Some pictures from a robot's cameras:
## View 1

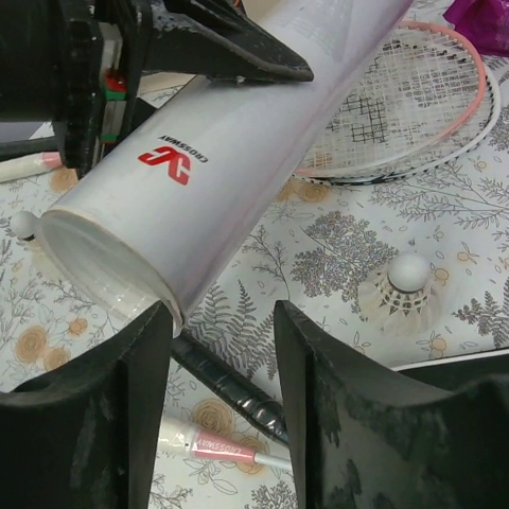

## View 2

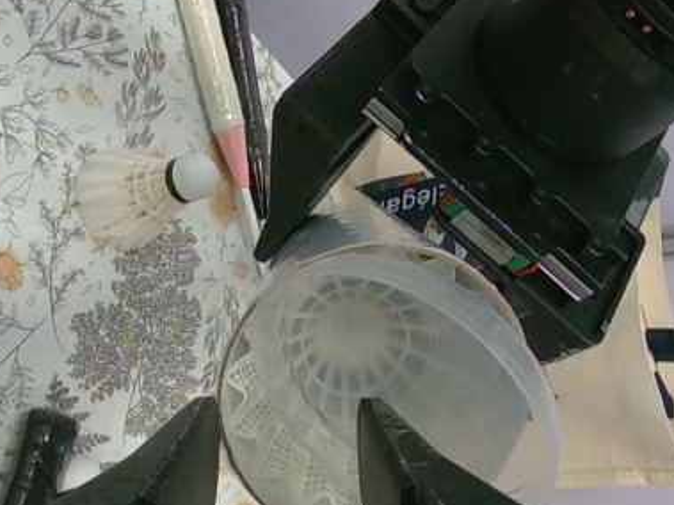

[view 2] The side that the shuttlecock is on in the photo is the left.
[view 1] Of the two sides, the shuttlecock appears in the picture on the right.
